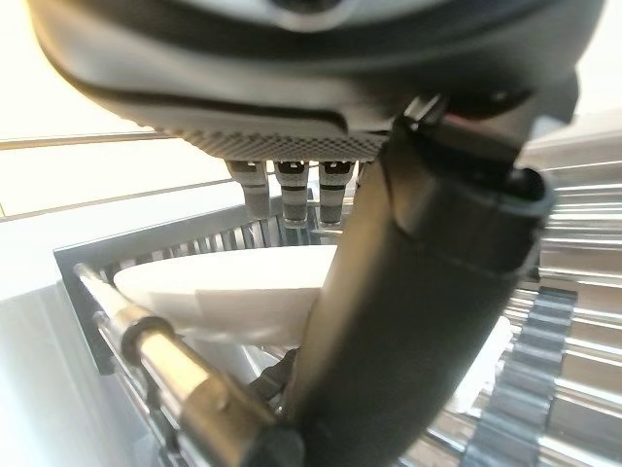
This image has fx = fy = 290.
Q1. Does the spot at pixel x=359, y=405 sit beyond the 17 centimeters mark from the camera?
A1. no

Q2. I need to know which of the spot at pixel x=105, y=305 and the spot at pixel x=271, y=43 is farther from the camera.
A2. the spot at pixel x=105, y=305

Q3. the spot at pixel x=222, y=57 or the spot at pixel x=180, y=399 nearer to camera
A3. the spot at pixel x=222, y=57

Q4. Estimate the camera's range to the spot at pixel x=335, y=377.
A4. about 7.1 centimeters

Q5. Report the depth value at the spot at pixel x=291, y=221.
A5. about 19.2 centimeters

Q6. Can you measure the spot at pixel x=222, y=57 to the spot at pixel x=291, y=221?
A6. about 14.8 centimeters

